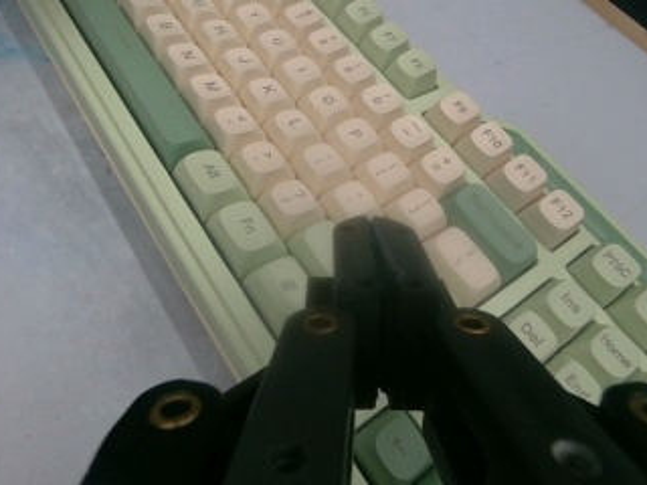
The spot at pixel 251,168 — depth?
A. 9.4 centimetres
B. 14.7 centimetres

B.

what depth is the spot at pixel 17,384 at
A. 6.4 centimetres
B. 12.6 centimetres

B.

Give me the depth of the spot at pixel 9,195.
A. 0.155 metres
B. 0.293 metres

A.

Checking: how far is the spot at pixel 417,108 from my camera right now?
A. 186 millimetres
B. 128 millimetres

A.

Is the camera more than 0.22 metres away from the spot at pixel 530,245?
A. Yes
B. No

B.

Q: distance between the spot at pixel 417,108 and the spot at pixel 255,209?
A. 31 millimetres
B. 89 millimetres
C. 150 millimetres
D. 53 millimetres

B.

